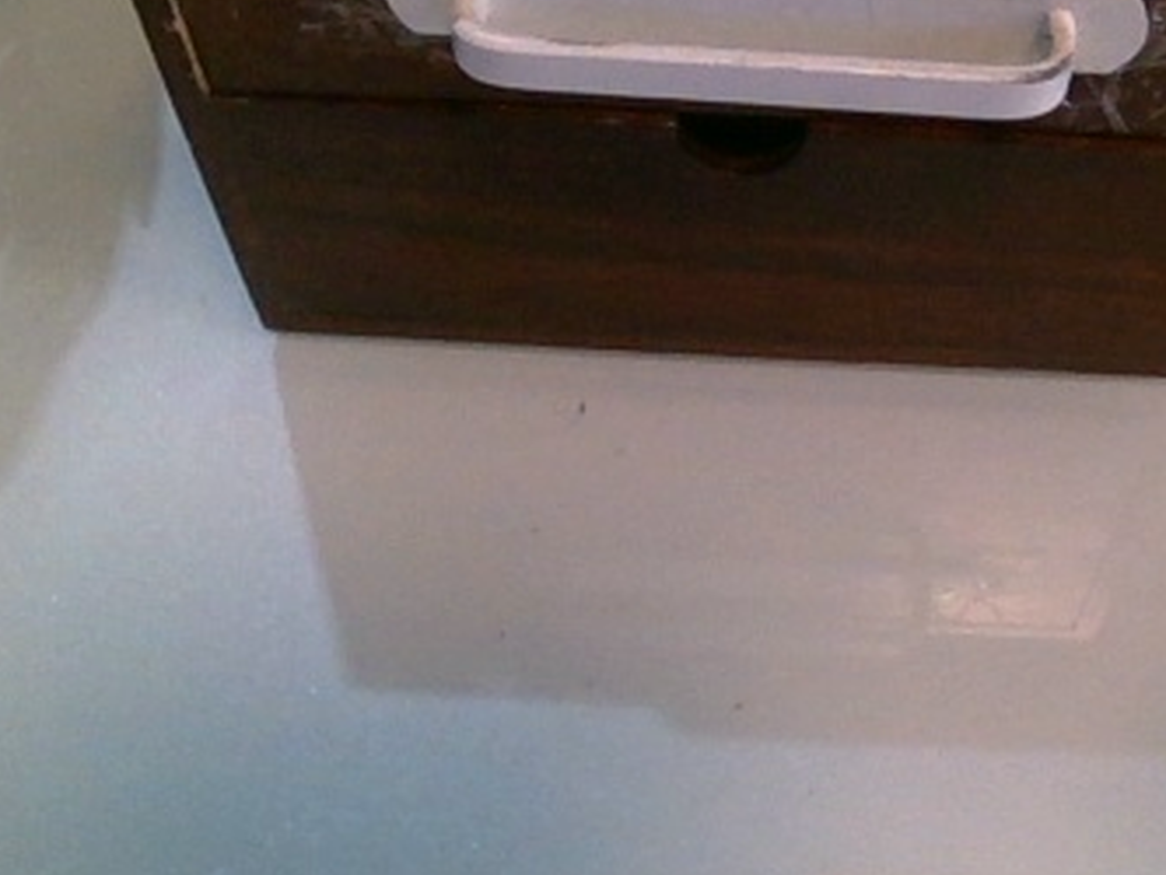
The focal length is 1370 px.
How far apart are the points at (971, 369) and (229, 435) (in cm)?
25.5
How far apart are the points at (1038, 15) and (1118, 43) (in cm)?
3.8
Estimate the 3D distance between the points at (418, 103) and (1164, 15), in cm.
21.8
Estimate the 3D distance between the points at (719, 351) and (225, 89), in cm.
19.8
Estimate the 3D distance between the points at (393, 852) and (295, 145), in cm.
22.1
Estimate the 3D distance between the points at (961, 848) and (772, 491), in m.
0.142
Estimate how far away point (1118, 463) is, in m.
0.485
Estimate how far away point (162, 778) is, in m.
0.410
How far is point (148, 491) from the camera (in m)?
0.487
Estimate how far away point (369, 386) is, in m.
0.488
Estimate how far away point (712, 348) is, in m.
0.520
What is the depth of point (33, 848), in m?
0.401
